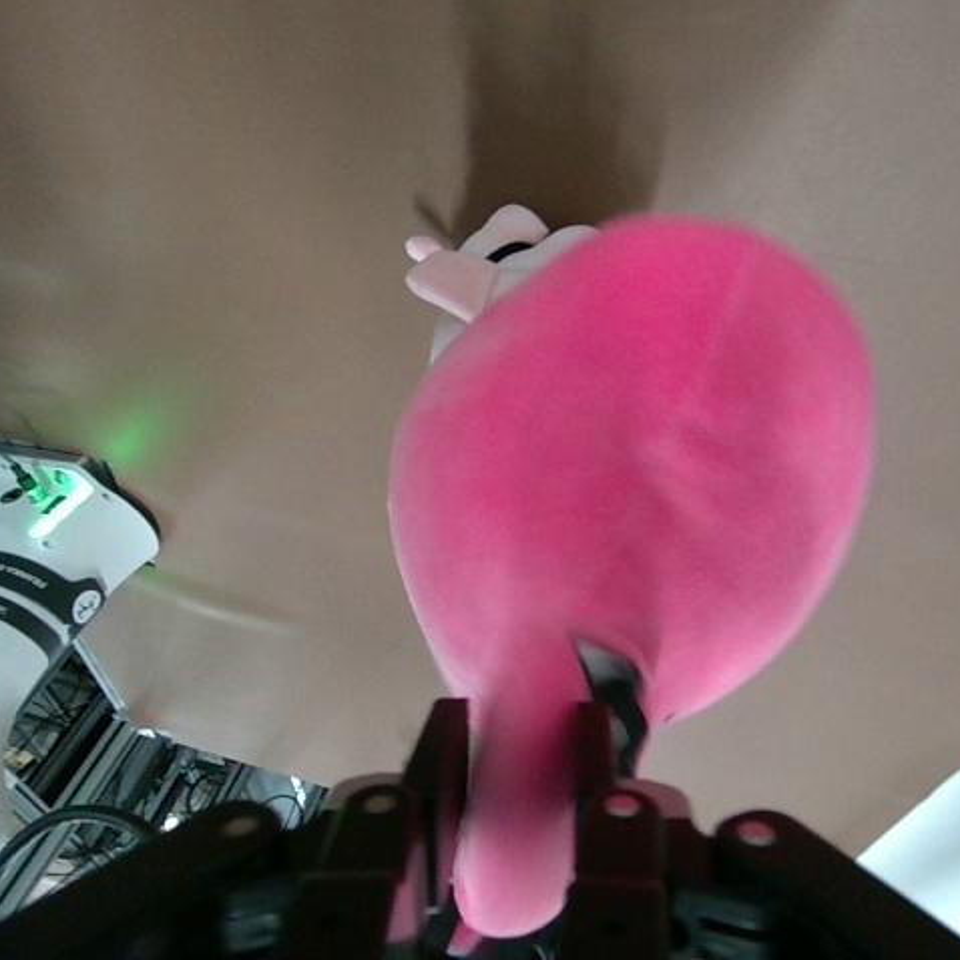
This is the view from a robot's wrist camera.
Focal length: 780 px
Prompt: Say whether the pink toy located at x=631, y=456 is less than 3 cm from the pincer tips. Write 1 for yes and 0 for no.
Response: 0

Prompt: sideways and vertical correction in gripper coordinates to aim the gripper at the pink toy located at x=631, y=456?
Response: right by 2.4 cm; up by 6.8 cm

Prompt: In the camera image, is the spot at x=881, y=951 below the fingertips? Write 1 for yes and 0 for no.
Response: 1

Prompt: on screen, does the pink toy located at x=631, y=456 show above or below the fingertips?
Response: above

